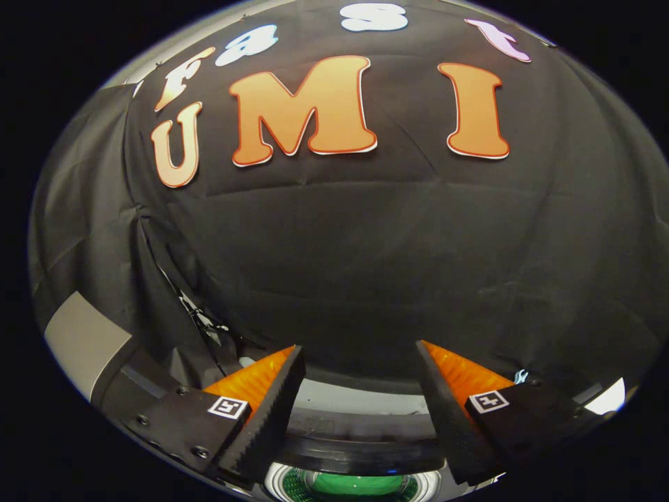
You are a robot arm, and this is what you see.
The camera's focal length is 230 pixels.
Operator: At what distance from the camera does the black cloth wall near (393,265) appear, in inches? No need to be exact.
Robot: 23 inches
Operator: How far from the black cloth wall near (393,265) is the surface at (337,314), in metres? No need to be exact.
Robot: 0.28 metres
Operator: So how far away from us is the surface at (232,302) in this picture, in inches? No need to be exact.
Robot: 37 inches
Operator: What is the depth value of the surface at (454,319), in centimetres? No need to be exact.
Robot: 63 centimetres
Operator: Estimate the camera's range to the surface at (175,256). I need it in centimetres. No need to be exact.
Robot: 90 centimetres
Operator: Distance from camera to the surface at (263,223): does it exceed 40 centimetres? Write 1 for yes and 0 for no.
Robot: 1
